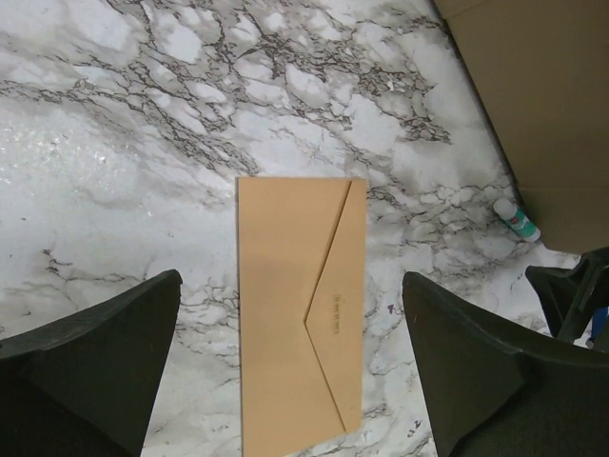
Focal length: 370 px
| the point at (103, 233) depth estimate | 21.7 centimetres. |
| real distance the point at (205, 330) to the point at (175, 35) | 19.0 centimetres. |
| front-most of the point at (39, 428), the point at (175, 35) | The point at (39, 428). |
